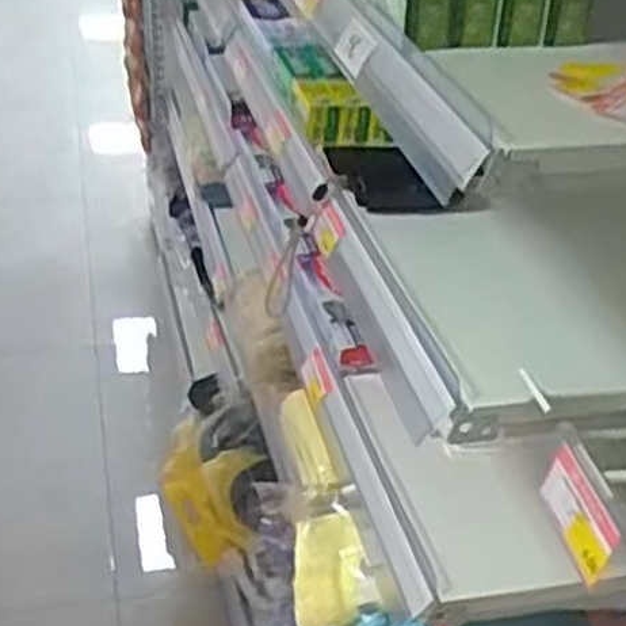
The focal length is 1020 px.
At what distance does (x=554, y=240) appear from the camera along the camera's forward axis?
1.019 meters

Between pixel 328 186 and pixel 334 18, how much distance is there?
0.162m

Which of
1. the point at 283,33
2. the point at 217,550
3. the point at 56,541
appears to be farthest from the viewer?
the point at 56,541

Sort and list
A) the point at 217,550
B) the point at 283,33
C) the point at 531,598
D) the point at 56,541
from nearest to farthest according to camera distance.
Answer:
the point at 531,598
the point at 283,33
the point at 217,550
the point at 56,541

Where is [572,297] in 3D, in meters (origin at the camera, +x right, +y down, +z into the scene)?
(0.267, -0.016, 1.062)

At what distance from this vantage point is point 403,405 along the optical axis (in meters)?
1.055

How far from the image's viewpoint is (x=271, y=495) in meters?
1.050

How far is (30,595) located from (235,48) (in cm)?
107.4

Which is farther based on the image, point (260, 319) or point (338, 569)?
point (260, 319)

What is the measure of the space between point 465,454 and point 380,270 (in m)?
0.202

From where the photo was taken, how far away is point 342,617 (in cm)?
98.4

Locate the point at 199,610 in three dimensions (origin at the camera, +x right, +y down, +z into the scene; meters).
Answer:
(-0.193, 0.505, 1.751)

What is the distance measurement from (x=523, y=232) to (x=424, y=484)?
265 millimetres

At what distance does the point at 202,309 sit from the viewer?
205.9 centimetres

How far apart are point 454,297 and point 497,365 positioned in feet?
0.327

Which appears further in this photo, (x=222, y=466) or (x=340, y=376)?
(x=222, y=466)

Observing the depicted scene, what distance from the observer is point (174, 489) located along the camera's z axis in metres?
1.816

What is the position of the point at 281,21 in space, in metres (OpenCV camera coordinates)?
(-0.041, -0.381, 1.324)

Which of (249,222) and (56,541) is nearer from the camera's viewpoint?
(249,222)

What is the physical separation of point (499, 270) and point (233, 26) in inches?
23.91

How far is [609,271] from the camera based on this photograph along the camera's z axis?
1.043 meters

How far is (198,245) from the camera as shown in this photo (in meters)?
2.073

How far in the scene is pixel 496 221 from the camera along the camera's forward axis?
0.998 metres
